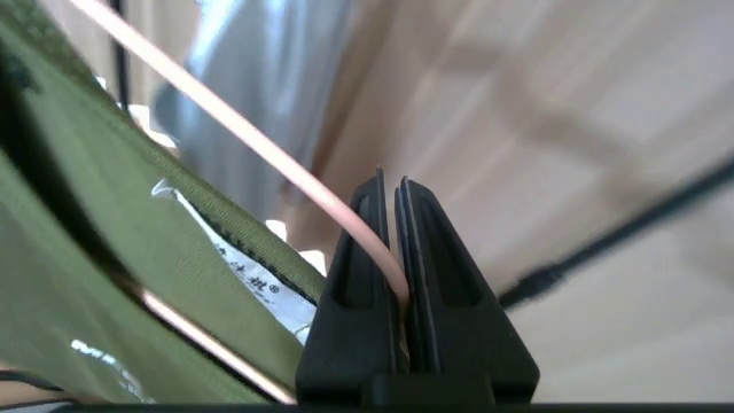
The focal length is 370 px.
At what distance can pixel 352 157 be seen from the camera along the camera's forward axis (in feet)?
2.909

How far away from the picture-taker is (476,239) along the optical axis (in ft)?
2.673

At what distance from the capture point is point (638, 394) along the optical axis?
785mm
